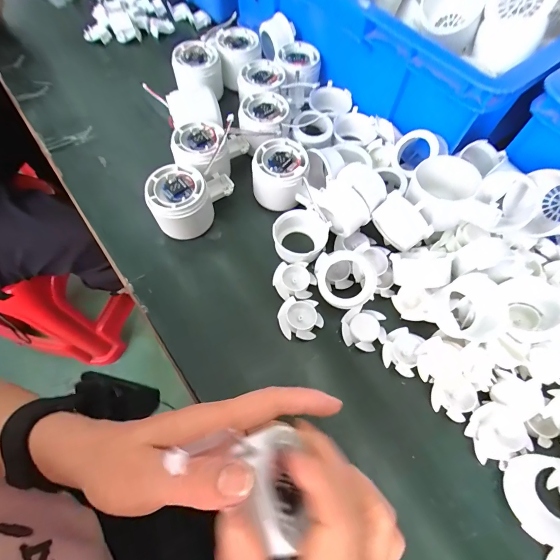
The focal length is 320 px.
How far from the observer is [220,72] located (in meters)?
0.406

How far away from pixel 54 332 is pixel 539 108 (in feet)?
3.147

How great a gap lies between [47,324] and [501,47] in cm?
94.4

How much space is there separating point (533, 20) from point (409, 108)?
124mm

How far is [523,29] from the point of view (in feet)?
1.029

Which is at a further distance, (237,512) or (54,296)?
(54,296)

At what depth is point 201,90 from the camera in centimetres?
36.2

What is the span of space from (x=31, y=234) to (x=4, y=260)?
0.071 metres

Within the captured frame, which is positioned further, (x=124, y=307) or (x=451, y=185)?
(x=124, y=307)

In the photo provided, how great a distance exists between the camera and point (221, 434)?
0.181m

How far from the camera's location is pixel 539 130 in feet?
0.987

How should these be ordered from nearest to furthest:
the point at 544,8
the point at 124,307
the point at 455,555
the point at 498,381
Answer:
the point at 455,555
the point at 498,381
the point at 544,8
the point at 124,307

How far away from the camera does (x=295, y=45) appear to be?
41.8 centimetres

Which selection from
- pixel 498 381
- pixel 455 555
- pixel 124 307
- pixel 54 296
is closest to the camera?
pixel 455 555

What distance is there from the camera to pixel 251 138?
0.356 meters

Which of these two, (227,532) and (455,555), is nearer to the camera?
(227,532)

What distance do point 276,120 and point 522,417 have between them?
1.186 feet

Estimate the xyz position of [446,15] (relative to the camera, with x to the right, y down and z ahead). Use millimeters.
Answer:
(185, -295, 358)

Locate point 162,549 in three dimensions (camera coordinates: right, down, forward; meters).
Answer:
(-0.126, 0.287, 0.343)

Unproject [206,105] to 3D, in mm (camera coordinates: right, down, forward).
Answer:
(-87, -207, 381)

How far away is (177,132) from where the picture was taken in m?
0.328

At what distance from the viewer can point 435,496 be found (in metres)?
0.250

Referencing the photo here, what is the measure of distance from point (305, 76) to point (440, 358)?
0.360 metres
